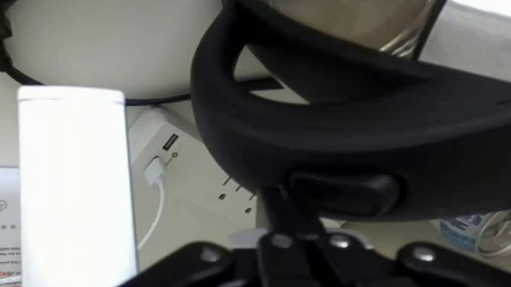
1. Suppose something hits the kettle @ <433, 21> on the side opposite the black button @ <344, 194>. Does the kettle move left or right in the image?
left
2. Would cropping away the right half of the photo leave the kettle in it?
no
